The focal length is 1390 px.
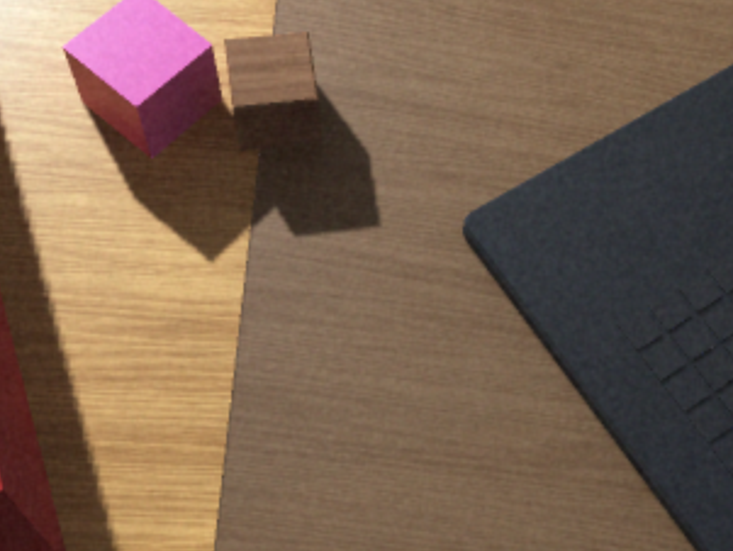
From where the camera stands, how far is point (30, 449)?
24.93 inches

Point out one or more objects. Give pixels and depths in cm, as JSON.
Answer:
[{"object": "cube", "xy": [273, 91], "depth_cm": 69.8}, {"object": "block", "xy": [144, 71], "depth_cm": 69.4}]

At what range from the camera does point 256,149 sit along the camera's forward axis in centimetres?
73.1

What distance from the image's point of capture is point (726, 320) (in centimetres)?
67.3

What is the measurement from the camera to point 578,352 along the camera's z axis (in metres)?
0.668

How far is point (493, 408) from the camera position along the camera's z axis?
669mm

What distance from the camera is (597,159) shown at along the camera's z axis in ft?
2.343

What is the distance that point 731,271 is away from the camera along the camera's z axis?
0.684 meters

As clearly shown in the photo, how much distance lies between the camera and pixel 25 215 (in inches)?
28.20
